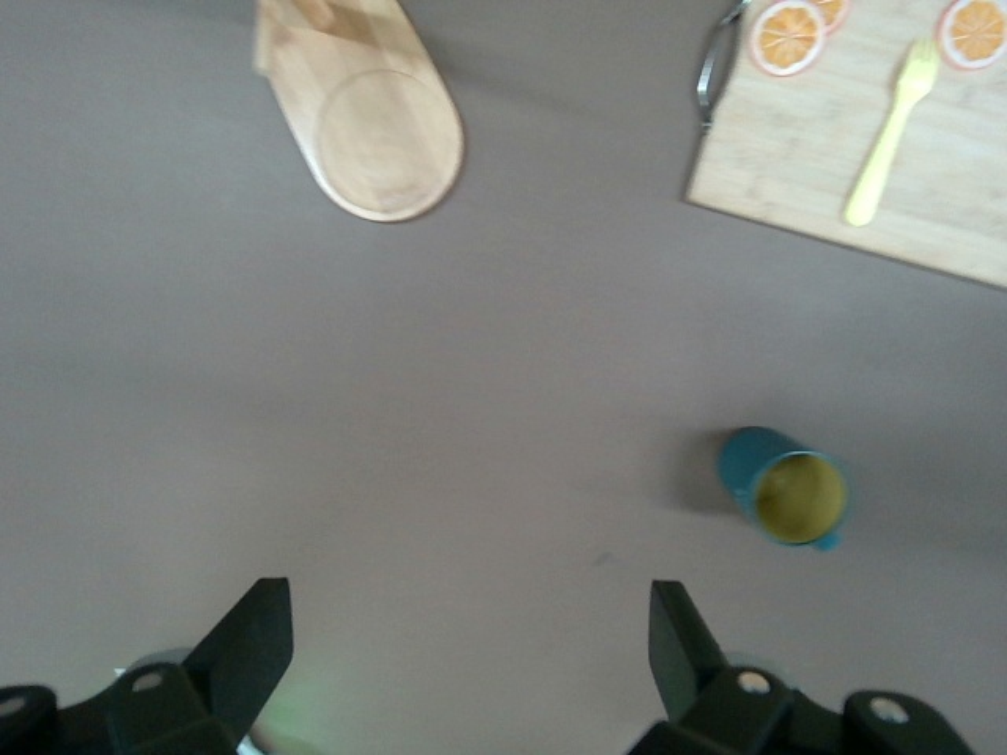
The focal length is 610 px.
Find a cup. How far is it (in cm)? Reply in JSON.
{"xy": [785, 489], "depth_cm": 56.3}
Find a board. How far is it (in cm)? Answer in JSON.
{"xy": [880, 136], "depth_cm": 52.0}
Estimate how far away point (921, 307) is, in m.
0.561
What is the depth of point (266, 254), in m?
0.568
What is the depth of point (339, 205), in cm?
55.2
